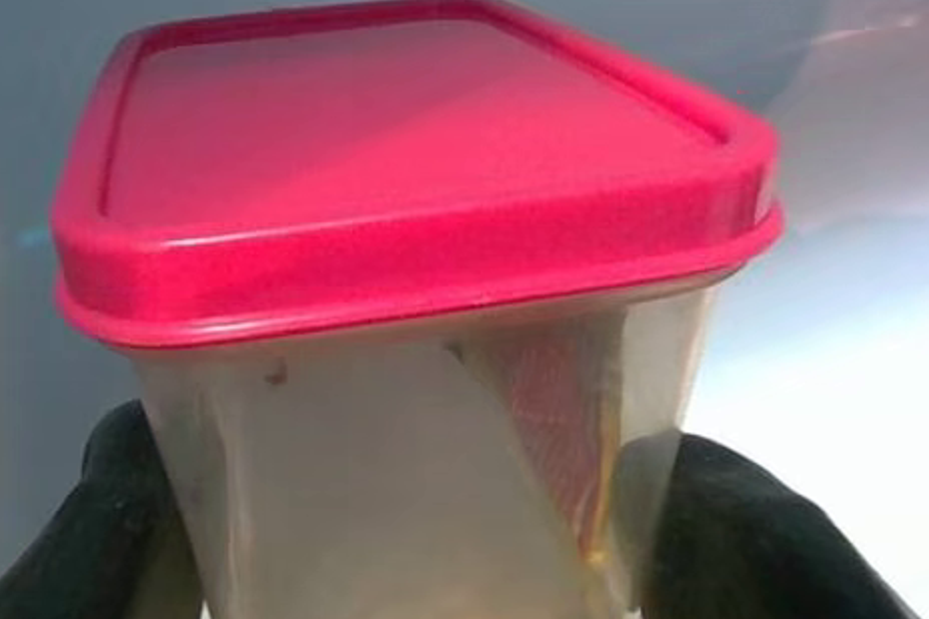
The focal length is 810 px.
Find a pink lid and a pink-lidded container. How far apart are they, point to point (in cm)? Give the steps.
Pink lid: pixel (297, 171), depth ≈ 6.9 cm
Pink-lidded container: pixel (399, 251), depth ≈ 6.1 cm
Offset in the image plane ≈ 1.2 cm
Depth offset = 6.9 − 6.1 = 0.8 cm
Total distance = √(offset in the image plane² + depth offset²) = √(1.2² + 0.8²) = 1.4 cm
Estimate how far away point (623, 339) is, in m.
0.070
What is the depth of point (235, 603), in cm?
8.8
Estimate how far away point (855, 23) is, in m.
0.253
